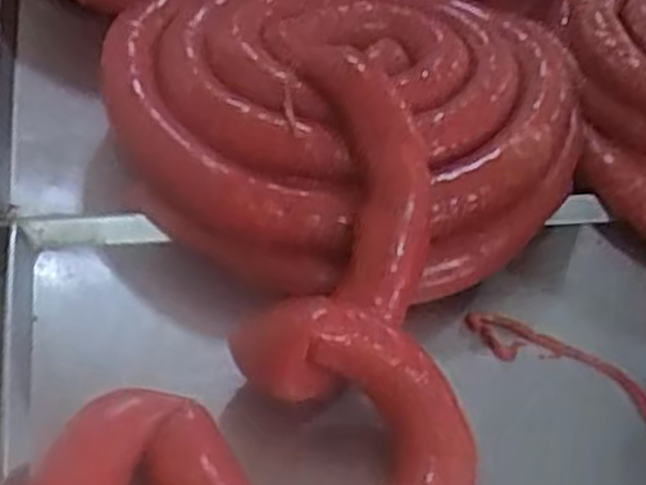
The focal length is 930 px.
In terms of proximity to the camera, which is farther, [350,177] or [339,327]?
[350,177]

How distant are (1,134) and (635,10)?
0.49 m

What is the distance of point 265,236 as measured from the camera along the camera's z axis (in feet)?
1.93

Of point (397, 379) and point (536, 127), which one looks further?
point (536, 127)

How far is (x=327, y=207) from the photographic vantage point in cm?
57.4

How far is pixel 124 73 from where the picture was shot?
620 mm

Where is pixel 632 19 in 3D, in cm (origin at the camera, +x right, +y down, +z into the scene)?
(23.2, -16.7, 71.4)

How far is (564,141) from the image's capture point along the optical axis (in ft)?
2.06

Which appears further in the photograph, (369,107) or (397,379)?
(369,107)

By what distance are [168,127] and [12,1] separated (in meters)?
0.34

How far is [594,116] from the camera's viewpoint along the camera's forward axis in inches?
27.28

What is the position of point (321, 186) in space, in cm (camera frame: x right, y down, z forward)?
(-0.1, -3.5, 57.6)

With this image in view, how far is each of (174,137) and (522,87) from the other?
0.801ft

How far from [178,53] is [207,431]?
27.4cm

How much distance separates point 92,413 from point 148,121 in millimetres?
213

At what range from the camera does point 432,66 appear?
64.0cm

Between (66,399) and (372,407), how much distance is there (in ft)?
0.62

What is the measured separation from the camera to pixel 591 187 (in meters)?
0.66

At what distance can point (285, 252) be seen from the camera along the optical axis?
1.914ft

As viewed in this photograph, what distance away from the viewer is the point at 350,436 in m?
0.52

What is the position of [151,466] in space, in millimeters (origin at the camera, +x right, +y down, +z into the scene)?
(-84, 110, 452)
